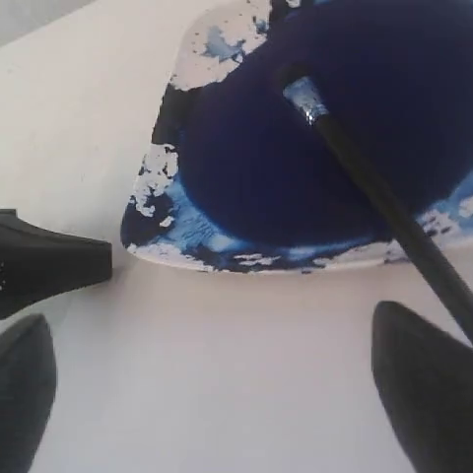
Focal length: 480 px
After a 10 cm push forward along its pointing axis, is the end effector still shy of the paint-stained dish at x=238, y=192? Reply YES or NO.
YES.
Identify whether the paint-stained dish at x=238, y=192 is left or right of the gripper in the image.
Right.
